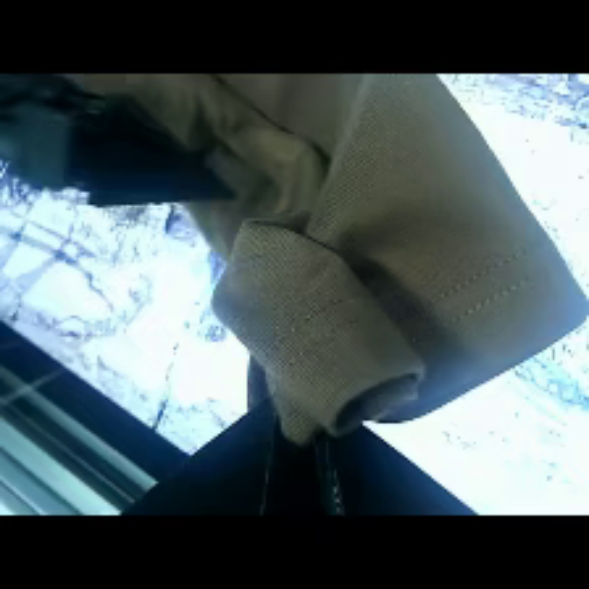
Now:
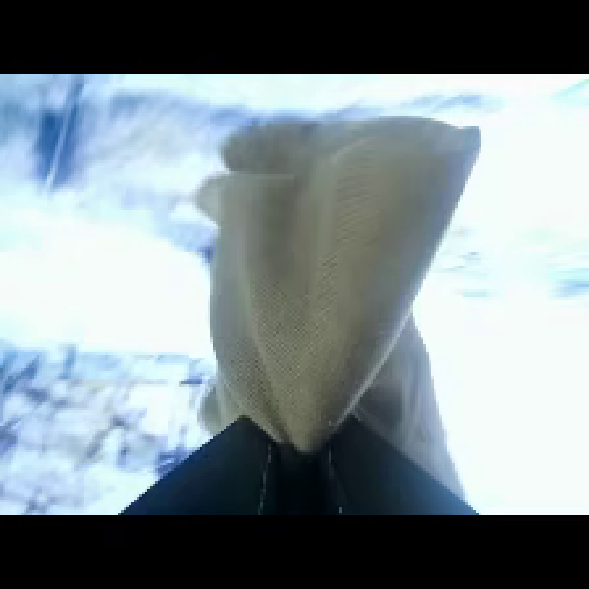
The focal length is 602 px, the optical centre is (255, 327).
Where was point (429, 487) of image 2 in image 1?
on the gripper
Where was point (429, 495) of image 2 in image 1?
on the gripper
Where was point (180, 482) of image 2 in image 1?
on the gripper
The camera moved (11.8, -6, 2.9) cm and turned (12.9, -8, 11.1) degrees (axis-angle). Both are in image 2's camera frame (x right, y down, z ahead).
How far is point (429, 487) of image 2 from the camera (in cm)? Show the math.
Match in image 1: it moves with the camera, so can't triangulate
Estimated depth ~ 10.8 cm
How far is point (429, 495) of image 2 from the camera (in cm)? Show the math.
Match in image 1: it moves with the camera, so can't triangulate
Estimated depth ~ 10.5 cm
